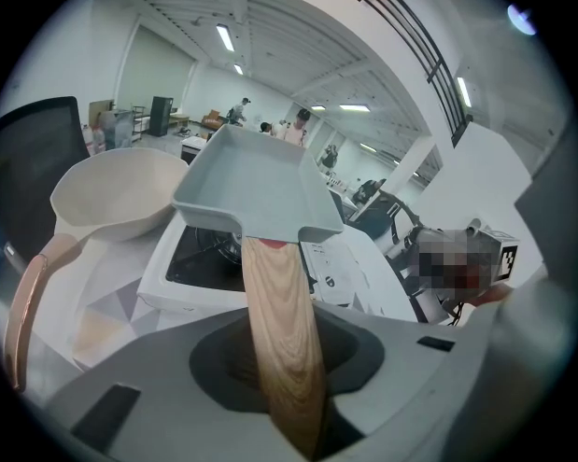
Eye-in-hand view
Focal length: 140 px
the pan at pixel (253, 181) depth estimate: 17.2 cm
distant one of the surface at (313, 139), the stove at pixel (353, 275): The surface at (313, 139)
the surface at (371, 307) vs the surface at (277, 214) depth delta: 22.2 cm
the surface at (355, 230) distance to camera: 78.5 cm
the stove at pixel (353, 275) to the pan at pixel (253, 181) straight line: 44.9 cm
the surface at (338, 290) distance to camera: 25.4 cm
